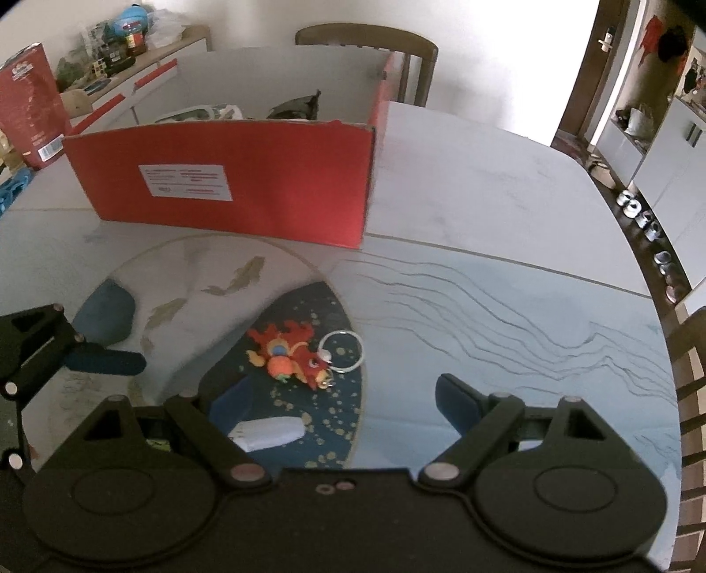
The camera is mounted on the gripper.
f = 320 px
Depth to the wooden chair seen at <377, 36>, please. In metres, please. 0.776 meters
Distance, the red box seen at <246, 185> to the red dragon keychain seen at <291, 353>, in metres? 0.120 meters
Please estimate how far pixel <264, 205> lies from the wooden chair seen at <377, 36>. In metres, please. 0.947 meters
For this image, is the red box seen at <246, 185> less than 0.5 meters away from the camera? Return a boolean. true
What is the true 3D distance from pixel <506, 427> to pixel <501, 253>, in metres? 0.230 meters
Please tell me the depth of the red dragon keychain seen at <291, 353> as seen from the camera. In metres, please. 0.194 meters
How far is pixel <142, 156> from where the picture was taken, in metres? 0.196 meters
